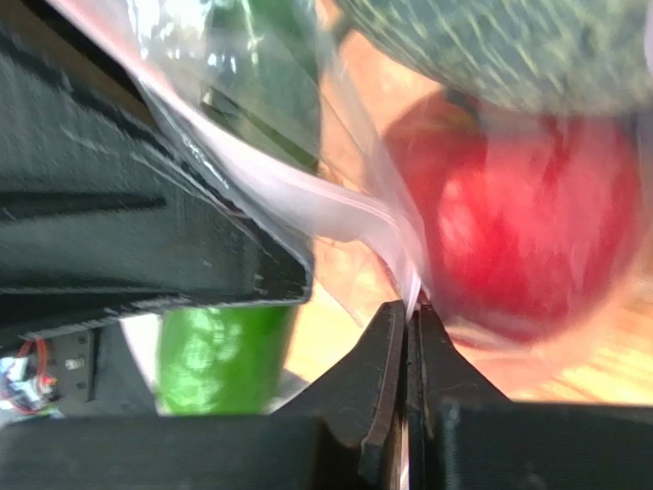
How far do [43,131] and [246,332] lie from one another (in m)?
0.058

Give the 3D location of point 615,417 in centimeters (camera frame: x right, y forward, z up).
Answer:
(1.8, 3.1, -1.1)

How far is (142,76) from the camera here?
0.095m

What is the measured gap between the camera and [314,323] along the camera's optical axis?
0.300 m

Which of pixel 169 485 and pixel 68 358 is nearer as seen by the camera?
pixel 169 485

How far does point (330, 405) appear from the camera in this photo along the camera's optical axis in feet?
0.272

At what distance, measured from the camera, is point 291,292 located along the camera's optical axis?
0.389ft

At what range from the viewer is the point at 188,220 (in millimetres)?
107

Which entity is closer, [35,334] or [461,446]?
[461,446]

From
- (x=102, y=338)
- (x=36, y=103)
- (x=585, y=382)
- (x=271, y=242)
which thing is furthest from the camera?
(x=102, y=338)

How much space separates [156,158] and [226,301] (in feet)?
0.106

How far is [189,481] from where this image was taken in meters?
0.033

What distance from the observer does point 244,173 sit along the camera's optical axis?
0.105 m

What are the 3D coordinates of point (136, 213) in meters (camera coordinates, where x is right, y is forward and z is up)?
(-0.034, 0.105, 0.006)

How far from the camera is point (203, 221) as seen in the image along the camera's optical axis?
10.8 centimetres

